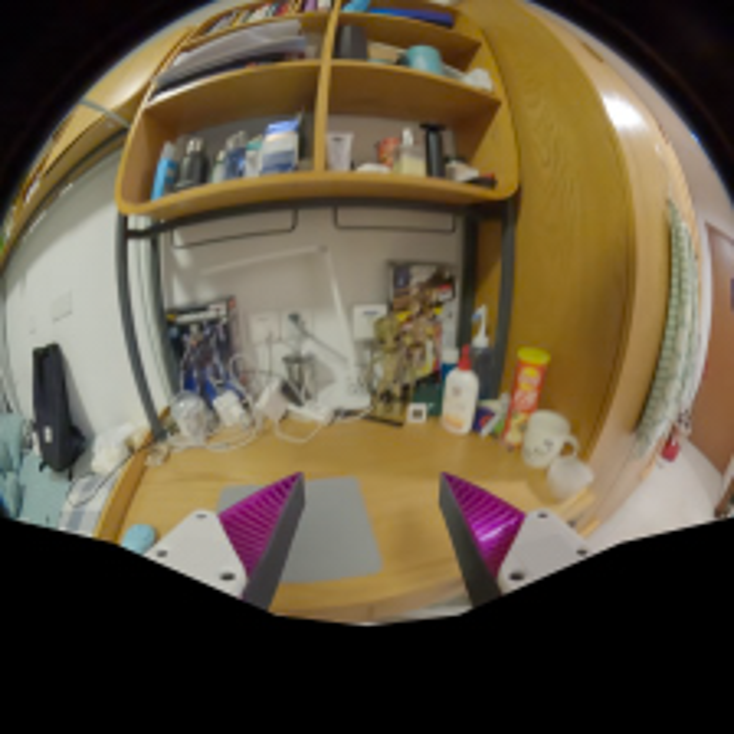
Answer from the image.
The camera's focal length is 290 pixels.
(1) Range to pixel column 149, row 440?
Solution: 535 millimeters
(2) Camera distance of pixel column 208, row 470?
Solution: 514 millimeters
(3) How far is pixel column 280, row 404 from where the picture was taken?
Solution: 695 millimeters
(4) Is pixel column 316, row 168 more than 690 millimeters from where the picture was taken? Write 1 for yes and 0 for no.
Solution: 0
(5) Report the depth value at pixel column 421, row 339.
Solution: 782 millimeters
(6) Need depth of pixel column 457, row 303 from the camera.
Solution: 758 millimeters
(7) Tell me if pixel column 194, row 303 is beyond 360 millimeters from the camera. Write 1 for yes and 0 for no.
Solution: 1
